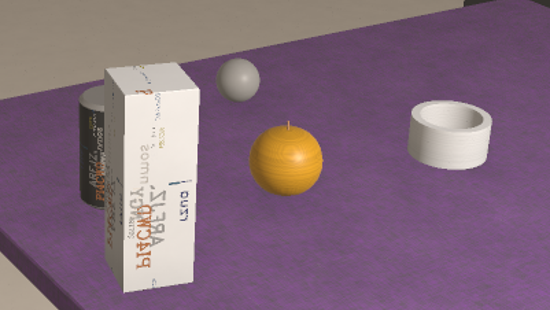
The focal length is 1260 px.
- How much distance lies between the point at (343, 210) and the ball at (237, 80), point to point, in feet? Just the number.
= 1.0
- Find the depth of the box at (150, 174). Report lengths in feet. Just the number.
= 3.8
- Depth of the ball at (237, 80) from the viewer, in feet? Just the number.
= 5.3
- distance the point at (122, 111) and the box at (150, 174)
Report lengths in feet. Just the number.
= 0.2
